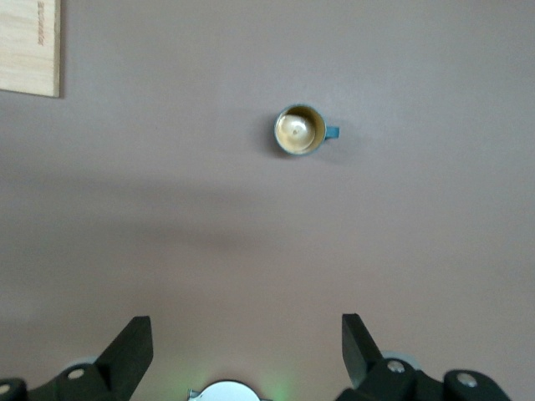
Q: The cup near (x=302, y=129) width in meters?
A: 0.092 metres
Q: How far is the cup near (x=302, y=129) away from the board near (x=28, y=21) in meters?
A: 0.516 metres
